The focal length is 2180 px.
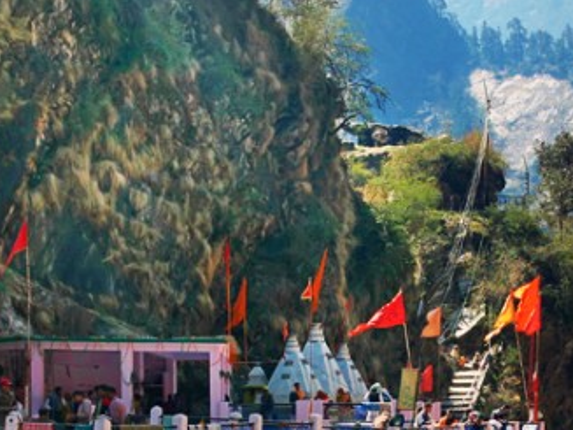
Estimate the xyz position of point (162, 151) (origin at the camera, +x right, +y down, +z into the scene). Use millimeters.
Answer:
(-2929, -1485, 51328)

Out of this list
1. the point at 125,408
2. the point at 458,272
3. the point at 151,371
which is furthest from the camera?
the point at 458,272

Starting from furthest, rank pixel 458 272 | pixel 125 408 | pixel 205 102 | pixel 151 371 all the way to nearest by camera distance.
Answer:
pixel 458 272 → pixel 205 102 → pixel 151 371 → pixel 125 408

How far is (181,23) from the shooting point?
56.0m

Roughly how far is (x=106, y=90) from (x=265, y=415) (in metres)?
14.1

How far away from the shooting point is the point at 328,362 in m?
41.5

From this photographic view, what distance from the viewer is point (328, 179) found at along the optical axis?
60.2 metres

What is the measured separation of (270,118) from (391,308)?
1549 cm

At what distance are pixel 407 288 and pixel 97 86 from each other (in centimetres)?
1661

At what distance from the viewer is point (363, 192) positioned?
76071mm

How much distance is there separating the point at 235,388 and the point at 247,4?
15739mm

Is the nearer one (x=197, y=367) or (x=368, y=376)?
(x=197, y=367)

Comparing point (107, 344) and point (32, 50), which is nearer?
point (107, 344)

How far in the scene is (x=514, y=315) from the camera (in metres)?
45.7

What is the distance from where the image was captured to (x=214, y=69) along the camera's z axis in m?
56.3

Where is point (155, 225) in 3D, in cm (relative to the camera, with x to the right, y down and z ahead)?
(-302, 24, 5009)

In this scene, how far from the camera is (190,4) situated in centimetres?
5714

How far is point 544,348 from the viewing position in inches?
2644

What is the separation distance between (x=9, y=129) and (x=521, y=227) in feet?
92.5

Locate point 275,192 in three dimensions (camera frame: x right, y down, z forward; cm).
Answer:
(-28, -60, 5710)

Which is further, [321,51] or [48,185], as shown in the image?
[321,51]

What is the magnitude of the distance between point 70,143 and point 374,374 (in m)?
14.1

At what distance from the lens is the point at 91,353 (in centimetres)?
3983
